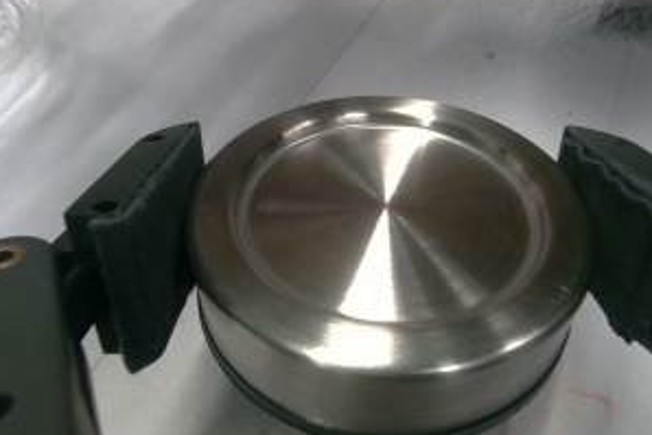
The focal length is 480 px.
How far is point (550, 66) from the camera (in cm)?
16.6
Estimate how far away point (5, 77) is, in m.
0.159
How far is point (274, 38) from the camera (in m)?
0.171
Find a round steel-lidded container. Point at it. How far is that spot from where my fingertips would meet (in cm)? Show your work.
Where the fingertips would meet: at (371, 178), depth ≈ 10.8 cm
Round steel-lidded container: at (390, 226), depth ≈ 8.8 cm
Forward = object depth - fingertip depth = 8.8 - 10.8 = -2.0 cm
Right of the fingertips ≈ 0.3 cm
Down from the fingertips ≈ 1.0 cm
Distance = √(forward² + right² + down²) = √((-2.0)² + 0.3² + 1.0²) = 2.3 cm
